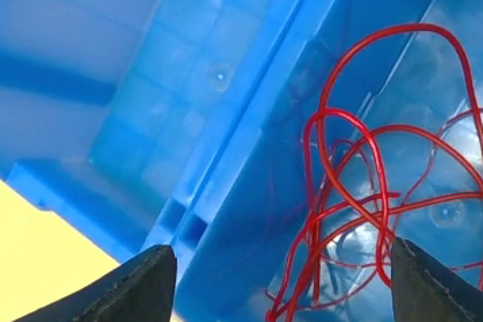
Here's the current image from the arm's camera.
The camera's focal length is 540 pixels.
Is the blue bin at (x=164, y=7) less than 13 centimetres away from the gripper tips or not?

no

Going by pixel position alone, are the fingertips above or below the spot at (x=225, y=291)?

above

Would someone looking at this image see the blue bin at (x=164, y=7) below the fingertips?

no

